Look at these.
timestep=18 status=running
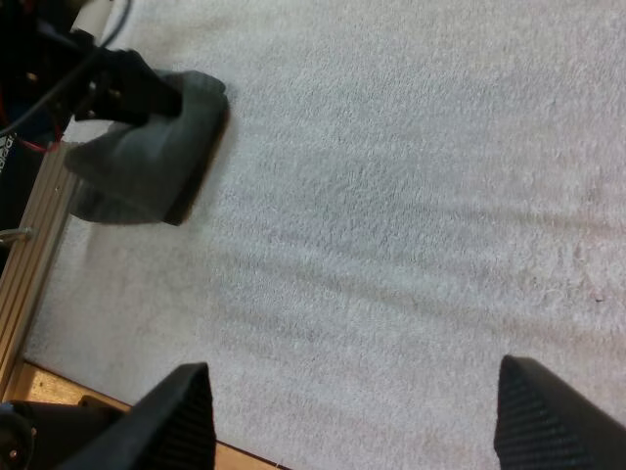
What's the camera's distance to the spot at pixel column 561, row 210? 33.1 cm.
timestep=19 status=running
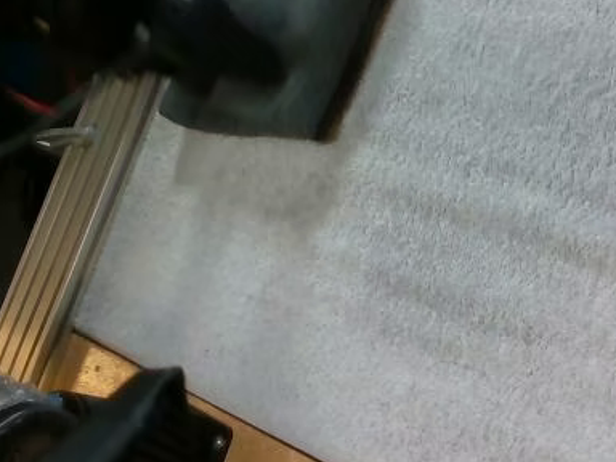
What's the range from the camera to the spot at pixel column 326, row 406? 49.1 cm.
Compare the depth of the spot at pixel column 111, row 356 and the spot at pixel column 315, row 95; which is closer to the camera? The spot at pixel column 315, row 95.
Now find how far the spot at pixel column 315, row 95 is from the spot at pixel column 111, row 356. 23.9 cm.
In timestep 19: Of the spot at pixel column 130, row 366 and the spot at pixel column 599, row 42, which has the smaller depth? The spot at pixel column 599, row 42.
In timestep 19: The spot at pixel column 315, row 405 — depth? 49.7 cm.
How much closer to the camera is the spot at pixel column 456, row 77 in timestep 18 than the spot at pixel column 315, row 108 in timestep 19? 15.6 cm.
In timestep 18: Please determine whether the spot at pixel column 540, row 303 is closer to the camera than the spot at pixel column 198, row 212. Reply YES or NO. YES.
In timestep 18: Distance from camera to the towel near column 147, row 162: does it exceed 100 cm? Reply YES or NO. NO.
